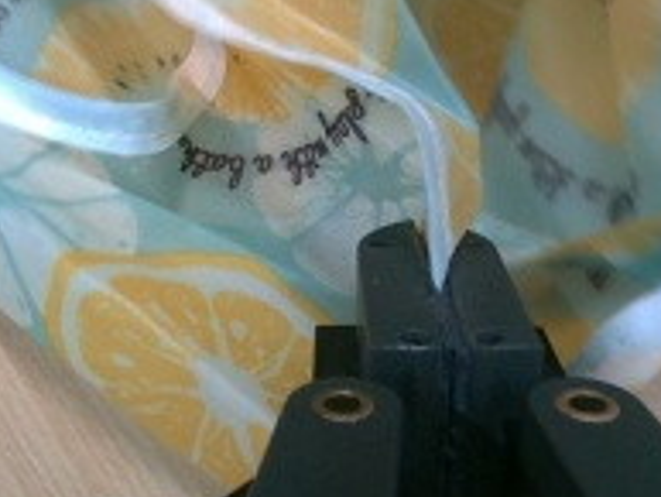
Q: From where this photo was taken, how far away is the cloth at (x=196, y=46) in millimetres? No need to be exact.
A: 113 mm
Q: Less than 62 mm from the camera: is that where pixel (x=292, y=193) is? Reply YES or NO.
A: NO
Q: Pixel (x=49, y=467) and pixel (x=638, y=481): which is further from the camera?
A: pixel (x=49, y=467)
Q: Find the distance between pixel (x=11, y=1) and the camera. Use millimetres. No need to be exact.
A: 124 mm
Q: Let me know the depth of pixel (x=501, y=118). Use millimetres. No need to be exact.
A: 115 mm
